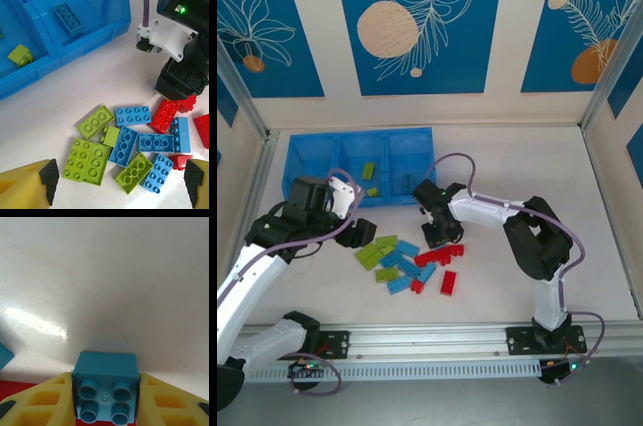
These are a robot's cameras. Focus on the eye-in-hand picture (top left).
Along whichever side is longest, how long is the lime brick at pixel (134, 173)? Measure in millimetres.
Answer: roughly 63 mm
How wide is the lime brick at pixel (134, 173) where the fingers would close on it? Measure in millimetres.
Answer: roughly 31 mm
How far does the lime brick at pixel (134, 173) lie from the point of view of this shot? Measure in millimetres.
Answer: roughly 284 mm
